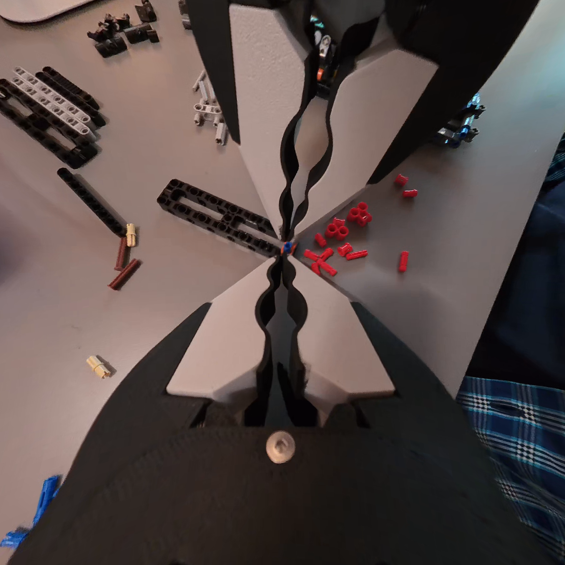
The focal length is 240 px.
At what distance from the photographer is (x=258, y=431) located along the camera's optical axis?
0.052 metres

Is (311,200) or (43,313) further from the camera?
(43,313)

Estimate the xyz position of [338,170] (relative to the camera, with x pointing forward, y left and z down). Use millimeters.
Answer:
(98, -23, -46)

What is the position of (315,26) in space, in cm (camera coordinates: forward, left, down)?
(19.4, -2.7, -21.0)

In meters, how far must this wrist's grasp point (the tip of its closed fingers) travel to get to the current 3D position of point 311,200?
0.047

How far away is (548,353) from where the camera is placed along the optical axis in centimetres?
13.9

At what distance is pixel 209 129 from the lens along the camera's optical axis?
0.648ft

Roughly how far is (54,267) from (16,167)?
91 millimetres

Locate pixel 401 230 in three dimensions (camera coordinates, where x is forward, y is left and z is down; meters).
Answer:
(0.179, -0.090, -0.040)

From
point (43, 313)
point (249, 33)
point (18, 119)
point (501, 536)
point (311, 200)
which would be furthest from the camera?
point (18, 119)

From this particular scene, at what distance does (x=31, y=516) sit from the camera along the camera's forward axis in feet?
0.392

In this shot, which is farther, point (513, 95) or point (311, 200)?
point (513, 95)

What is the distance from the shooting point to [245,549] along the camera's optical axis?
0.122 feet

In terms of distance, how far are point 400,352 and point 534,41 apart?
406mm

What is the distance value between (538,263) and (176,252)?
246 millimetres

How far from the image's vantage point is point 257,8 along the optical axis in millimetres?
68

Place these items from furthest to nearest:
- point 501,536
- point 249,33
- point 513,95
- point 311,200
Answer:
point 513,95, point 311,200, point 249,33, point 501,536

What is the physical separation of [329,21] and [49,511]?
15.4 cm

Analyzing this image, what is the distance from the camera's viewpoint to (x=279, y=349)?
5.90 inches

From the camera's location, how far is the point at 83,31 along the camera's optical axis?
222 millimetres

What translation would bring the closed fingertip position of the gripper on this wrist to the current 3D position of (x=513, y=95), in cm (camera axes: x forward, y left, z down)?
(7.7, -22.2, -16.5)

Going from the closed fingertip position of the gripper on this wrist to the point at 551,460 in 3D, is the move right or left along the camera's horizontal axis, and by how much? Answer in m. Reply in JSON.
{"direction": "right", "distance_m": 0.134}

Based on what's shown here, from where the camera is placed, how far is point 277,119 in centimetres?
8.9

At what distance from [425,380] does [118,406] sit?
8.2cm

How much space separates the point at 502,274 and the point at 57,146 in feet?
1.117

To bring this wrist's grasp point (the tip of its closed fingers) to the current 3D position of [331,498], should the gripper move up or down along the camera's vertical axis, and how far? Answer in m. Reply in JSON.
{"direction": "down", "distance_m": 0.054}

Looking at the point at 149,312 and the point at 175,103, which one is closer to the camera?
the point at 149,312
